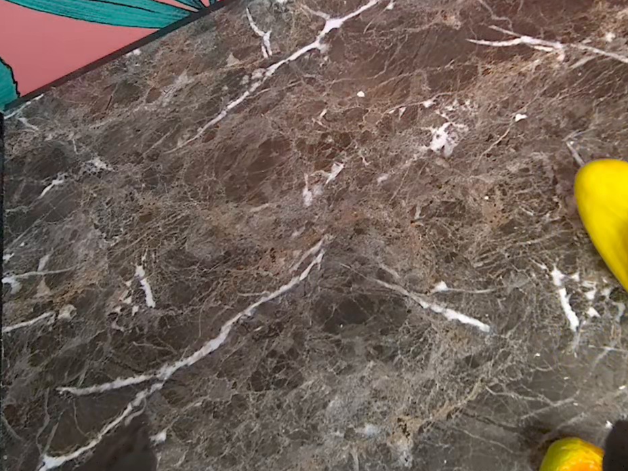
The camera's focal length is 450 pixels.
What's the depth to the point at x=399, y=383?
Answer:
31.0 cm
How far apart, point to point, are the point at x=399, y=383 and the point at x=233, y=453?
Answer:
12.1 cm
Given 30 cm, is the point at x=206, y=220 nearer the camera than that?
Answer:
No
